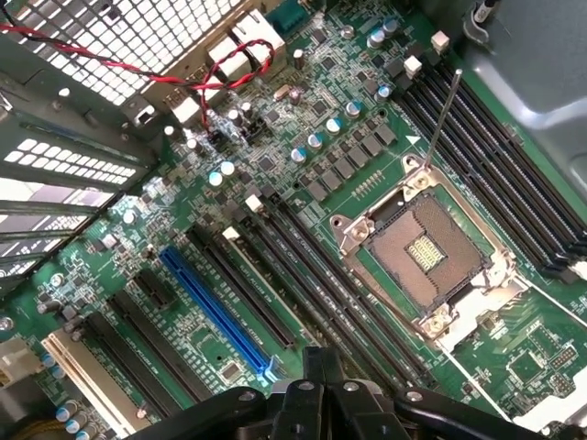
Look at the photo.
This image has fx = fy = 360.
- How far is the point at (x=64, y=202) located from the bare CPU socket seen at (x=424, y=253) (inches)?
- Straight line: 7.8 in.
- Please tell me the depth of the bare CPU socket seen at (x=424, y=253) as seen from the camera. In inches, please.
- I'd estimate 8.4 in.
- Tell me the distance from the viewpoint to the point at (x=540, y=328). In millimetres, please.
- Around 213 mm.
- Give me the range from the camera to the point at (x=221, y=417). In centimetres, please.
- About 9.0 cm.
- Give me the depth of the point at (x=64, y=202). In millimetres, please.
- About 179 mm.
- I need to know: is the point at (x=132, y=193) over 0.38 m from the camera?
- No
